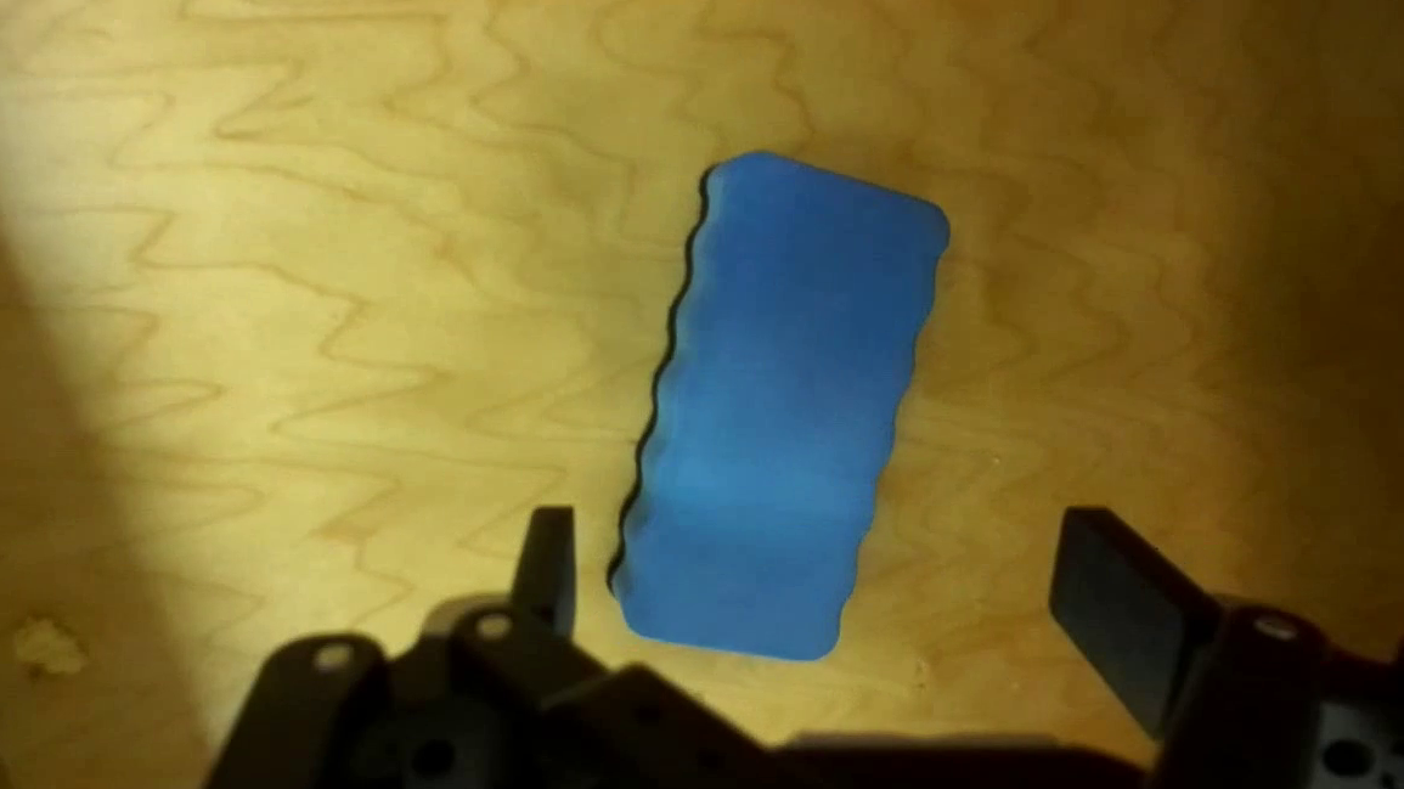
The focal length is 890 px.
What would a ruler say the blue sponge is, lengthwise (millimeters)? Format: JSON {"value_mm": 106}
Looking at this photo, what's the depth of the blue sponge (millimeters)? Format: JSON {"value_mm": 189}
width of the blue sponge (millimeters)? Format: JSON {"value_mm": 55}
